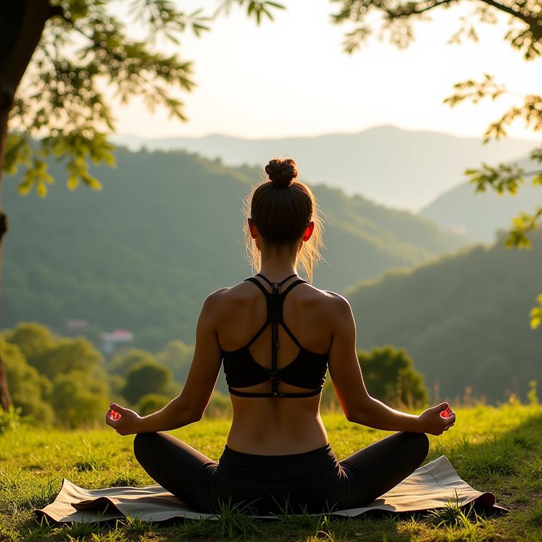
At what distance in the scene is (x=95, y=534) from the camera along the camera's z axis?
370 centimetres

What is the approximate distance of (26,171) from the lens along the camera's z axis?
11.3m

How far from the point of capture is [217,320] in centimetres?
373

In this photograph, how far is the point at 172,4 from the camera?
32.5 feet

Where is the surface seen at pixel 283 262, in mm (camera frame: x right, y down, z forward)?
(63, -43, 3821)

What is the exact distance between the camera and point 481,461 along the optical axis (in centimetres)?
523

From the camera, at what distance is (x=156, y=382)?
60020 mm

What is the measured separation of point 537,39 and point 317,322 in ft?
24.1

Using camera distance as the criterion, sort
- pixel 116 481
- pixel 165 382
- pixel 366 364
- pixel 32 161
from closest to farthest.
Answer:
pixel 116 481, pixel 32 161, pixel 366 364, pixel 165 382

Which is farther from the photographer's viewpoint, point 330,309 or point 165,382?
point 165,382

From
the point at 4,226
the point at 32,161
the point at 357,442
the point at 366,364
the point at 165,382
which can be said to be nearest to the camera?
the point at 357,442

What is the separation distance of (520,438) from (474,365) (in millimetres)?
69096

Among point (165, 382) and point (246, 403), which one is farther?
point (165, 382)

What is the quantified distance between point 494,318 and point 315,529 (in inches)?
2999

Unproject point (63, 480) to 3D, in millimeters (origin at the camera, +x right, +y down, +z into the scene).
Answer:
(-1301, 1319, 4736)

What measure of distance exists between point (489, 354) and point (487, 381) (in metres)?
3.60

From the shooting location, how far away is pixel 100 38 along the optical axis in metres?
10.2

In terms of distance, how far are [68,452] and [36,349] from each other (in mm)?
57462

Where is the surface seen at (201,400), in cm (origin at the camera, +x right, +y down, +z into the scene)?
(-36, 68, 391)

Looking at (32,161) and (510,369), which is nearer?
(32,161)

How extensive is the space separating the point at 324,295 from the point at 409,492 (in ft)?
4.77

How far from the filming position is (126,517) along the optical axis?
156 inches

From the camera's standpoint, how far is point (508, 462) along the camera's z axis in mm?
5181
